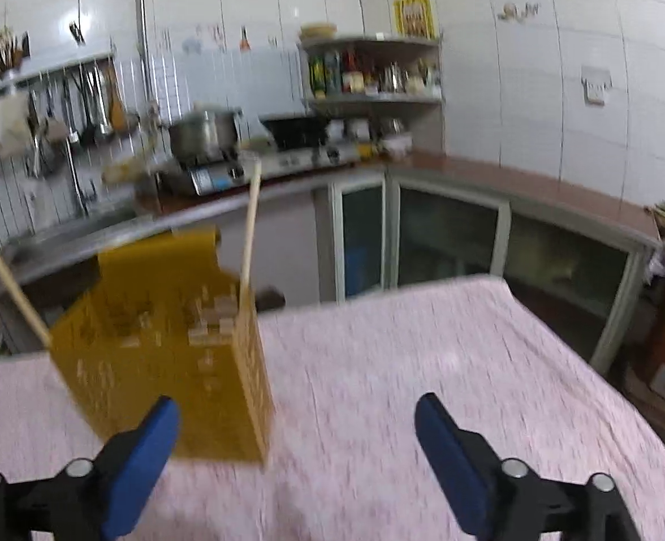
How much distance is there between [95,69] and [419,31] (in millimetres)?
1632

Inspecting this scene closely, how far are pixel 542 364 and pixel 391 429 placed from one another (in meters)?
0.192

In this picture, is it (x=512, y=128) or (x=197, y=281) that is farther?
(x=512, y=128)

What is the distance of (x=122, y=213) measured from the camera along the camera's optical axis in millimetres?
1008

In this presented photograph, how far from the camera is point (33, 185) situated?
36.45 inches

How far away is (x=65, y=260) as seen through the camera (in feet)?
2.291

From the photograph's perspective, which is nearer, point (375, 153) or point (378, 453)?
point (378, 453)

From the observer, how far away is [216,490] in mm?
218

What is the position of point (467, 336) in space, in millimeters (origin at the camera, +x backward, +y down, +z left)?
(-381, 73, -159)

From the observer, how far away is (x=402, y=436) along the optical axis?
0.867ft

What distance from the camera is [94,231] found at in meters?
0.888

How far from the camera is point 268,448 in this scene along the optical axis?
257 millimetres

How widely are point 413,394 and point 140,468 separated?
0.276 metres

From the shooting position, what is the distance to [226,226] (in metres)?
1.080

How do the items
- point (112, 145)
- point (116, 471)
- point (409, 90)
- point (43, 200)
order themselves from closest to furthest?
point (116, 471) < point (43, 200) < point (112, 145) < point (409, 90)

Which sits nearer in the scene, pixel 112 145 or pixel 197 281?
pixel 197 281

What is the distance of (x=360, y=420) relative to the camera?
28.2 cm

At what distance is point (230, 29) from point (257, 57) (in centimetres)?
20.3

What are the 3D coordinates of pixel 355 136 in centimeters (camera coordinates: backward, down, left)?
(-181.4, -73.3, -13.7)

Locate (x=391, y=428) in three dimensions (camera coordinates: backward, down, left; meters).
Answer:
(-0.273, 0.132, -0.053)

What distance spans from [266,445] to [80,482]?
0.217m

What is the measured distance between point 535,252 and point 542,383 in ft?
3.211

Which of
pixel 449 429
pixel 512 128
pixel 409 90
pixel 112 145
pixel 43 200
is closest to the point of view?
pixel 449 429
